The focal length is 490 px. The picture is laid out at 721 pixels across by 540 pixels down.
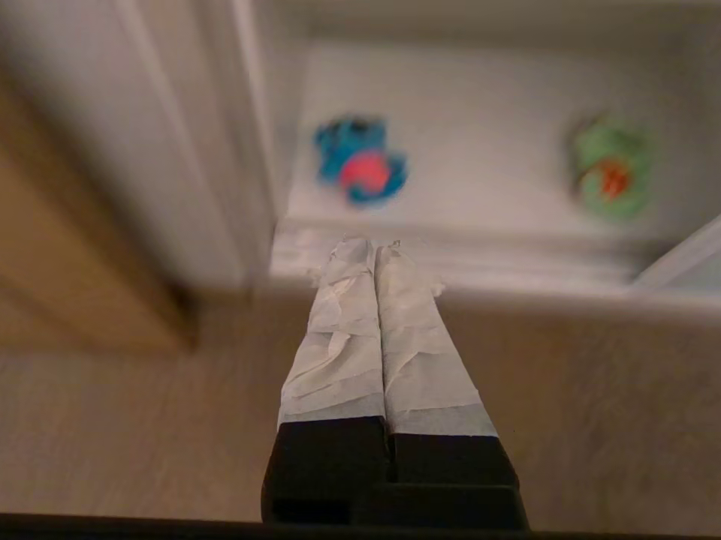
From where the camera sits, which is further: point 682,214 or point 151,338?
point 682,214

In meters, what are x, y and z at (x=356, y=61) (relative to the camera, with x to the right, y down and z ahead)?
(-0.010, -0.410, 0.968)

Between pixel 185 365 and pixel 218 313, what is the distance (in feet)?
0.329

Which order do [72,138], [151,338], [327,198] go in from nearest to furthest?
1. [72,138]
2. [151,338]
3. [327,198]

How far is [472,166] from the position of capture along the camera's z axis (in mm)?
871

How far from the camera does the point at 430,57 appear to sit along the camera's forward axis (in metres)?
0.982

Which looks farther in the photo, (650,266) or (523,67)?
(523,67)

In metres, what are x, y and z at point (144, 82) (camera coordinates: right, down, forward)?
(-0.185, -0.161, 0.406)

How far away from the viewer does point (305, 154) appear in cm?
86.7

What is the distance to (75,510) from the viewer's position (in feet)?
2.183

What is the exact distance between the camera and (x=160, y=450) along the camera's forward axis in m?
0.708

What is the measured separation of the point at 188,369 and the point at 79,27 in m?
0.539

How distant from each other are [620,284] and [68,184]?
2.549 feet

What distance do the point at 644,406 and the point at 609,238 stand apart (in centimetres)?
27.0

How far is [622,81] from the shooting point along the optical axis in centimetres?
97.9

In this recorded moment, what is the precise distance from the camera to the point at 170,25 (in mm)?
365

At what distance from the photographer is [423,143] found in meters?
0.887

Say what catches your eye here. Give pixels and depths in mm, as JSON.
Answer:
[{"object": "wooden floor", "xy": [67, 435], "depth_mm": 708}, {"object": "green frog", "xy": [609, 170], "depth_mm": 797}, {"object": "blue bear", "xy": [361, 159], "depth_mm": 774}]
